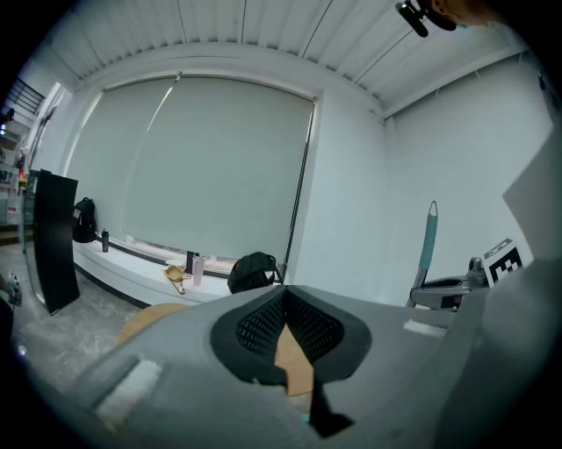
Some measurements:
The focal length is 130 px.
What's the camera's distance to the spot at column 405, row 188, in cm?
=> Approximately 112.5 centimetres.
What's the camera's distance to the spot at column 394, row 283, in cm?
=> Approximately 108.0 centimetres.
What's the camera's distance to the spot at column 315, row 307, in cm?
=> Approximately 7.4 centimetres.
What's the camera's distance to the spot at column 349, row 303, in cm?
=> Approximately 7.3 centimetres.
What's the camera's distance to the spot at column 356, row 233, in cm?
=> Approximately 119.6 centimetres.
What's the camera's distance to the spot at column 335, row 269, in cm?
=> Approximately 114.6 centimetres.
